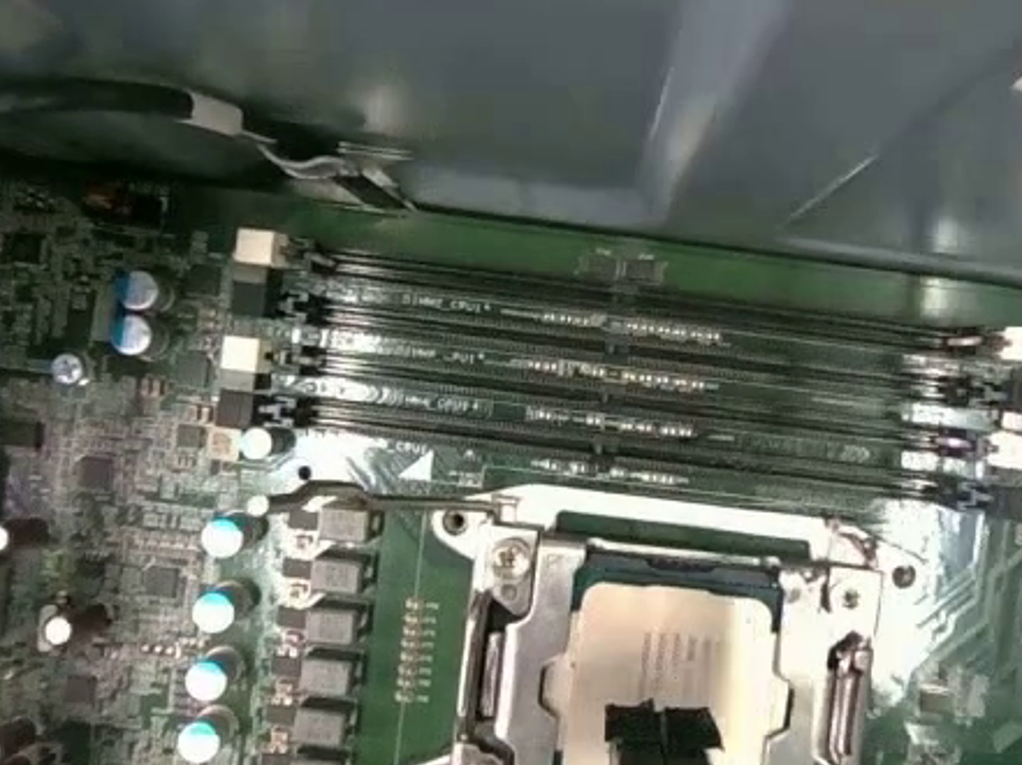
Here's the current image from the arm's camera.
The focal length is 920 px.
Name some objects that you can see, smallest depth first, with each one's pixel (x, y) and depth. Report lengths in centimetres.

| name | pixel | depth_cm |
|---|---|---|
| silver capacitor | [140, 290] | 18.1 |
| silver capacitor | [135, 334] | 18.1 |
| silver metal screw | [511, 559] | 18.6 |
| silver metal screw | [68, 369] | 18.8 |

